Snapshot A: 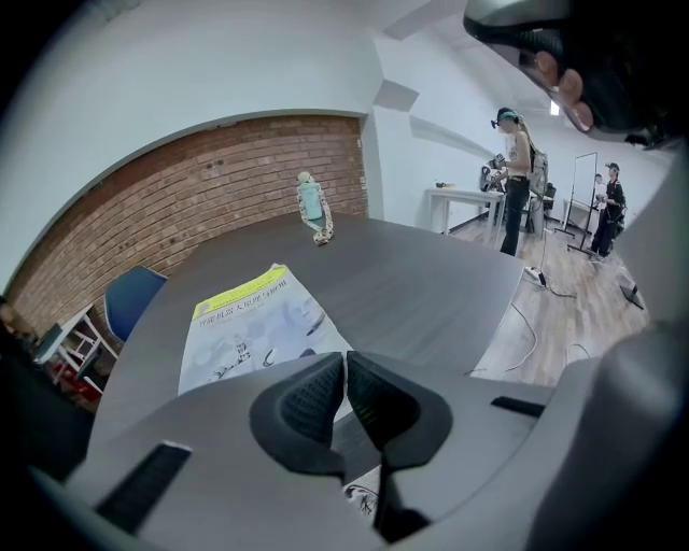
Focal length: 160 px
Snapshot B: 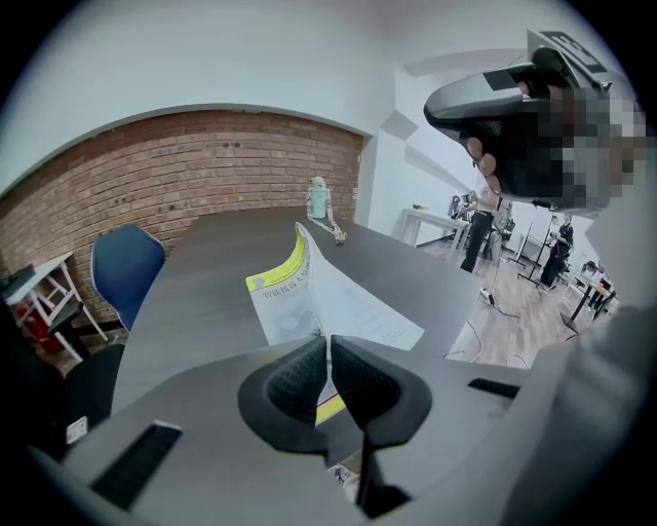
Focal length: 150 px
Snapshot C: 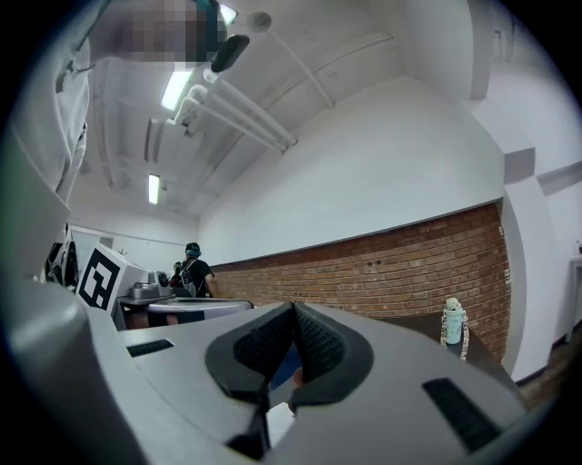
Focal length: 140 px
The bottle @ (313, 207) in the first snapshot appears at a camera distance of 0.795 m.
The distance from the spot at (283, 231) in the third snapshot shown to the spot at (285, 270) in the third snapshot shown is 0.502 m.
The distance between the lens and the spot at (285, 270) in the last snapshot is 1.705 m.
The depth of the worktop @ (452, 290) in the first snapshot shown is 0.220 m.
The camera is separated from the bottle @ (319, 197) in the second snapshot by 0.852 m.
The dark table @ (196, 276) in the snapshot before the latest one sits 0.318 m from the camera.
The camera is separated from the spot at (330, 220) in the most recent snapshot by 1.265 m.
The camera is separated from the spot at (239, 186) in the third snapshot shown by 2.563 m.
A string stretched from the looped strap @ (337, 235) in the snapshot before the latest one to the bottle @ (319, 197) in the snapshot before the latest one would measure 0.414 m.
